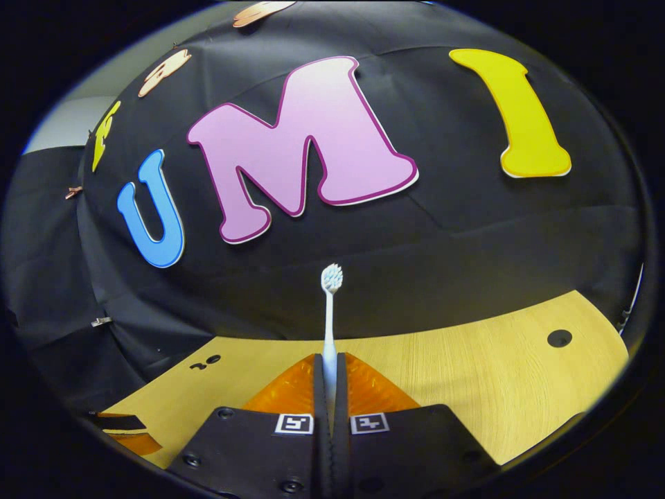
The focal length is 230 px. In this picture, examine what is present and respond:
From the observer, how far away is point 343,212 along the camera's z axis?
0.338 metres

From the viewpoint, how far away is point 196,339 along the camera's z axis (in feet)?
2.200

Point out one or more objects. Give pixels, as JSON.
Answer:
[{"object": "white toothbrush", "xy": [330, 315]}]

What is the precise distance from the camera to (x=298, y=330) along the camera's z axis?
0.509 meters

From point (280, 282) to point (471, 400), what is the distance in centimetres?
41.8

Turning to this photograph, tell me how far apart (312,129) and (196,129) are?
24.6 cm

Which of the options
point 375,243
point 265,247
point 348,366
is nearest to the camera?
point 348,366

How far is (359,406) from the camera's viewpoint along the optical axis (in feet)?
0.227

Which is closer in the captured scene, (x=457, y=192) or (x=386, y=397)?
(x=386, y=397)

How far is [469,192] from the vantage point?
28.2cm

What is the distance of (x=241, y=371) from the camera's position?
448 mm

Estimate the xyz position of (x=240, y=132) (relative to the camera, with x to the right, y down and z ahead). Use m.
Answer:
(-0.155, -0.228, 0.308)

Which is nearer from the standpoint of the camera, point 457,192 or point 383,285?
point 457,192

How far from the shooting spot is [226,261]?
17.02 inches

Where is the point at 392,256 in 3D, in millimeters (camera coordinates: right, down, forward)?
(98, 12, 354)

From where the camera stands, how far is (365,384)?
0.089 metres

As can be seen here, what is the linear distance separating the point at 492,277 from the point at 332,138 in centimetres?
37.9

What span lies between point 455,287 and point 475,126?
314mm
